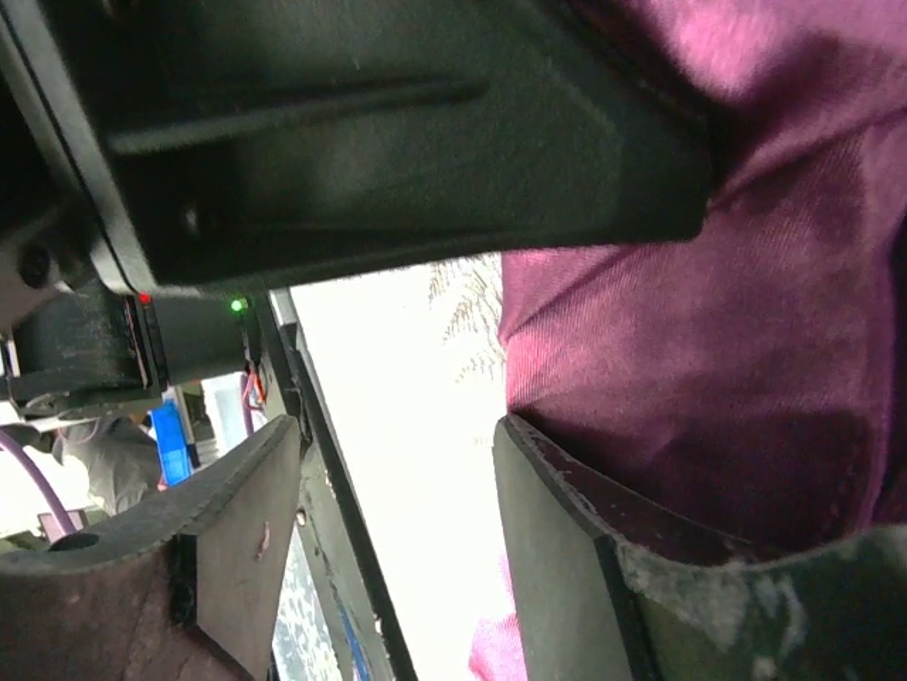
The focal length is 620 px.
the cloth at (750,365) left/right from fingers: 0.053 m right
